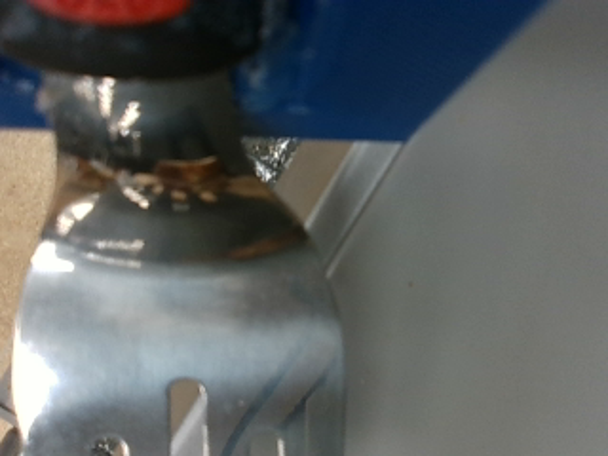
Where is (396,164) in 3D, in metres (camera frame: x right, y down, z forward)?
(0.018, -0.013, 0.127)

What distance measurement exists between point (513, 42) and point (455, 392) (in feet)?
0.265

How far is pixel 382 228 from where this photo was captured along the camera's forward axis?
0.130 meters

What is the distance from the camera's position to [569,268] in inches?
5.42

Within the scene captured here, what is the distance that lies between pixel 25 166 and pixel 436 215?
0.295 metres

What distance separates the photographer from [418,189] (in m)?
0.129

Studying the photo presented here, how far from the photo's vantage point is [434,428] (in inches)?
5.55

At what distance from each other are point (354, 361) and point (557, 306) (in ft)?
0.165

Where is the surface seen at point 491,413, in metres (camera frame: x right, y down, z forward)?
(0.043, 0.046, 0.142)

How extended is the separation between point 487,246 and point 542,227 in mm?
14

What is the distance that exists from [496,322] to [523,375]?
16 millimetres

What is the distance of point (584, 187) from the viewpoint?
134mm

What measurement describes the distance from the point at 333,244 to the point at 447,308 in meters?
0.031

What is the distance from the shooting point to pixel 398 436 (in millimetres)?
140

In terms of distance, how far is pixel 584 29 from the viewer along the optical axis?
12.7 centimetres

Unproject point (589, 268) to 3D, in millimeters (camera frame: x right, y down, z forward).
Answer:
(66, 10, 139)

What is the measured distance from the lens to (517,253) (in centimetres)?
13.5

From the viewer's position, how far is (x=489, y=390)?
141 mm
